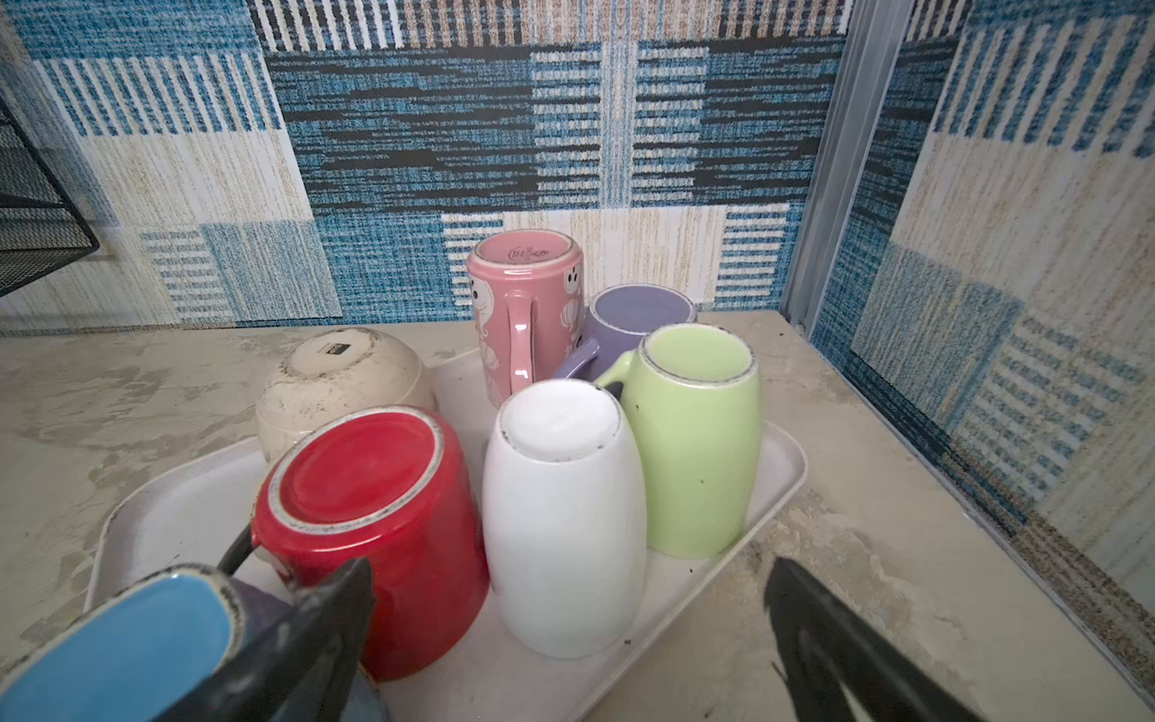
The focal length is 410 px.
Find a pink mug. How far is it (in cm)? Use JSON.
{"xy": [523, 266], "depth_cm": 26.7}
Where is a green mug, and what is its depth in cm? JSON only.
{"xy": [692, 382], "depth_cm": 18.5}
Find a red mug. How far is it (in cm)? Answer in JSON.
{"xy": [367, 492], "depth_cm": 16.5}
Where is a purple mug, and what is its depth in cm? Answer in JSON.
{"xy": [631, 309], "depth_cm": 28.7}
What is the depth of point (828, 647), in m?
0.074
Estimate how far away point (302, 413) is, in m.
0.216
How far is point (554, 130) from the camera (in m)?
0.422
